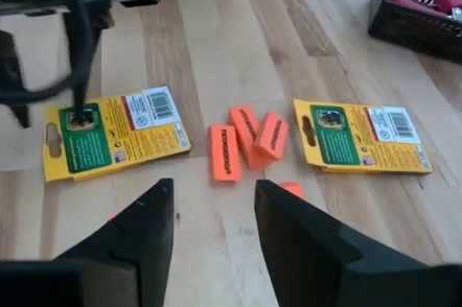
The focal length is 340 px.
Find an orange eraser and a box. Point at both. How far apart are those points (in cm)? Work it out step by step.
Orange eraser: pixel (226, 165), depth ≈ 27.3 cm
Box: pixel (361, 138), depth ≈ 30.3 cm
Offset across the image ≈ 12.6 cm
Depth offset = 30.3 - 27.3 = 3.0 cm
Distance = √(offset across the image² + depth offset²) = √(12.6² + 3.0²) = 13.0 cm
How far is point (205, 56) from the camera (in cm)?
35.4
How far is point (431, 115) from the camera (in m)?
0.341
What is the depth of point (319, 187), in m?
0.283
